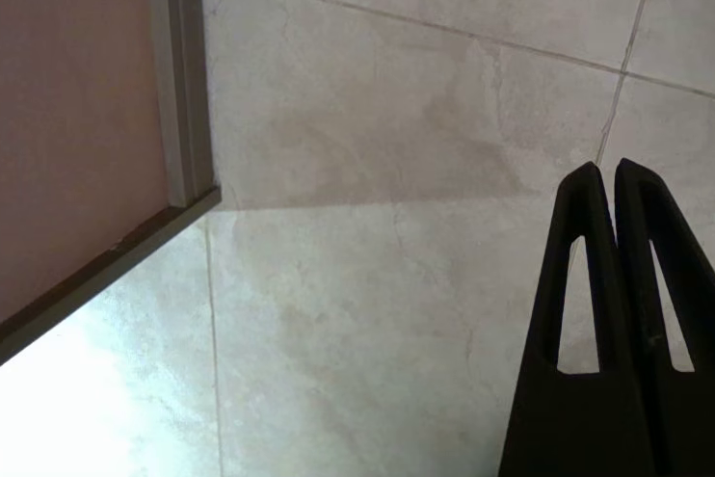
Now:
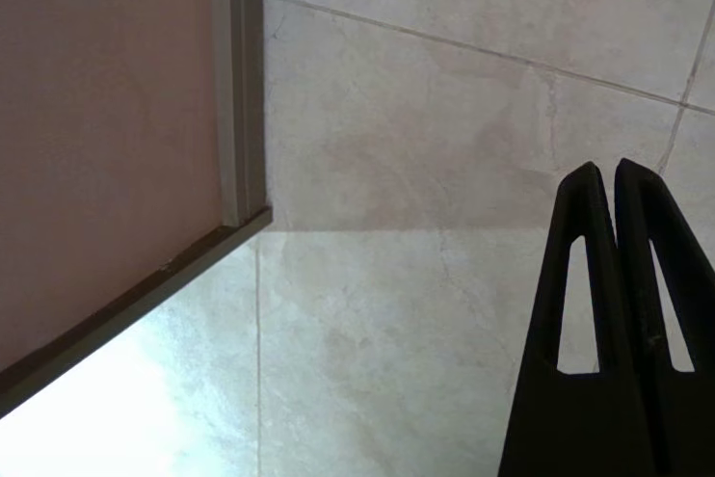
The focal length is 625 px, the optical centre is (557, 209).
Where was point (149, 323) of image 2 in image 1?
[96, 309]
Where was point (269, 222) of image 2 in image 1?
[218, 201]
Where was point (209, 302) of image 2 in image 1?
[159, 284]
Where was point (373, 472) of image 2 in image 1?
[336, 445]
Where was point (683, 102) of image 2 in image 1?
[623, 70]
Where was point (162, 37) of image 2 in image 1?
[97, 13]
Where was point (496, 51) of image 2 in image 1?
[440, 24]
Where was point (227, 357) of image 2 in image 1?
[181, 340]
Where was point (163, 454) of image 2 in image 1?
[118, 441]
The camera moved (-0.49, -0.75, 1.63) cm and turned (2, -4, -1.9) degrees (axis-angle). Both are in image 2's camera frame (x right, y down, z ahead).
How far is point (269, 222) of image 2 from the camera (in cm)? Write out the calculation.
Same point in image 1: (218, 201)
Lens distortion: small
With the camera's turn undone = (218, 201) rotated by (-2, 4, 1.9) degrees = (273, 213)
Disparity in y = 213 - 222 = -9 px, too small to triangulate
Depth ~ 52.3 cm
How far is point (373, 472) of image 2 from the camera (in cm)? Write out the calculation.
Same point in image 1: (336, 445)
Lens distortion: small
With the camera's turn undone = (336, 445) rotated by (-2, 4, 1.9) degrees = (373, 458)
Disparity in y = 458 - 472 = -14 px
Pixels from centre = 458 - 209 = 249 px
Depth = (focal length * move down - pixels from centre * move ahead) / disparity = (625 * (-0.75) - 249 * 1.63) / (-14) = (-468.75 - 405.87) / (-14) = -874.62 / (-14) = 62.5 cm
